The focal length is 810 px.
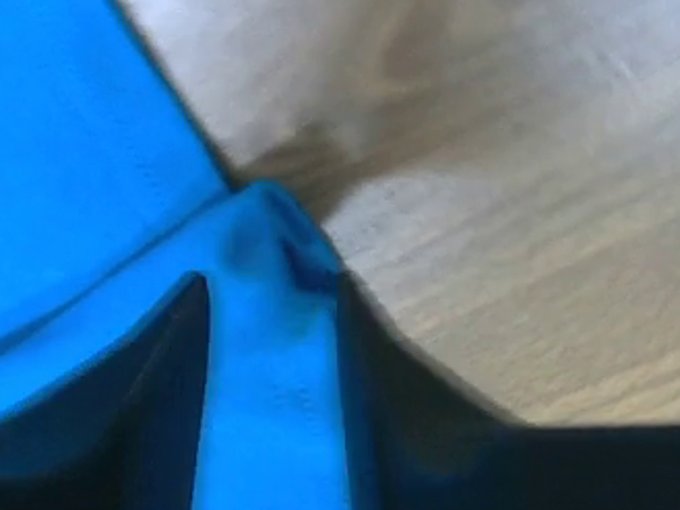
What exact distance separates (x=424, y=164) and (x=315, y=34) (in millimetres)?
34

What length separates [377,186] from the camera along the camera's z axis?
16.7cm

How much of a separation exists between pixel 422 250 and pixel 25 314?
98mm

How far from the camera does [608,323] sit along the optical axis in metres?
0.179

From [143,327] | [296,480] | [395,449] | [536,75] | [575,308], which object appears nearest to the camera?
[395,449]

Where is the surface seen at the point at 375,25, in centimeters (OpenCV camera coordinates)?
(0.6, -4.3, 14.8)

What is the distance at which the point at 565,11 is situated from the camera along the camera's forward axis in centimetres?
14.2

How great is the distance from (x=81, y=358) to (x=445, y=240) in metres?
0.096

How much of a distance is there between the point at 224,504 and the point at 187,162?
0.105 m

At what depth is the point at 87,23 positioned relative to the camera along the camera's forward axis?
0.501 ft

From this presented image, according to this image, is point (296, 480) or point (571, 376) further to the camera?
point (296, 480)

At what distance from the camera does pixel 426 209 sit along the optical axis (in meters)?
0.168

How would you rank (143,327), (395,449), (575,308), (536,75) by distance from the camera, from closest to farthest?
1. (395,449)
2. (143,327)
3. (536,75)
4. (575,308)

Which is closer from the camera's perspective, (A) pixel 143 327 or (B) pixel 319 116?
(A) pixel 143 327

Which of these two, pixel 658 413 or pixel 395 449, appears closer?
pixel 395 449

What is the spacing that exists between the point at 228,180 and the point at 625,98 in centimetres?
8.0

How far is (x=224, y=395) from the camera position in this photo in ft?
0.665

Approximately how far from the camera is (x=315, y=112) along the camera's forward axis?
0.159 metres

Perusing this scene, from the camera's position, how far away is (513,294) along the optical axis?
17.7 cm

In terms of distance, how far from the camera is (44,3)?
151 millimetres

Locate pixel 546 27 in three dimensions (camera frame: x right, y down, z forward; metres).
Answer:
(0.037, -0.041, 0.144)

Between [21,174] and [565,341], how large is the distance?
0.125 m

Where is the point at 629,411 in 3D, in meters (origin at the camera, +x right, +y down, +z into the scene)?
(0.066, 0.035, 0.192)
